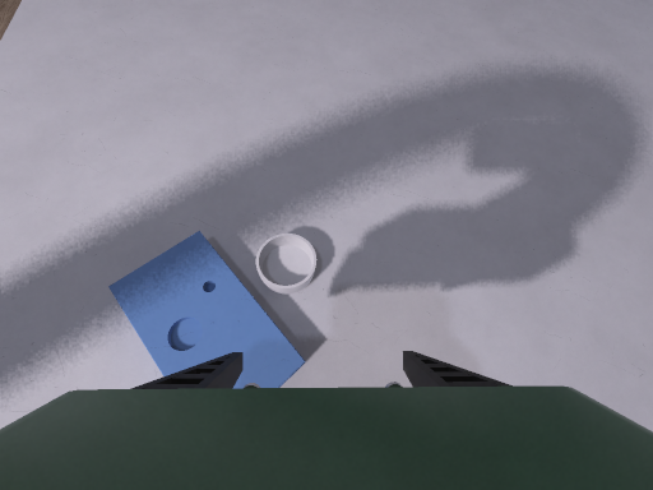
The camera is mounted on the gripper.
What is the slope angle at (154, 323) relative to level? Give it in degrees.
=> 0 deg
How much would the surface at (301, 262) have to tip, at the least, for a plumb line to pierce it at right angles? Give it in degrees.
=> 1 deg
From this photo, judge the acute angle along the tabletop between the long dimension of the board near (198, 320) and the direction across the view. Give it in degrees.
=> 47 deg
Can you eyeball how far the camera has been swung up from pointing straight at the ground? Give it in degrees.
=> 27 deg
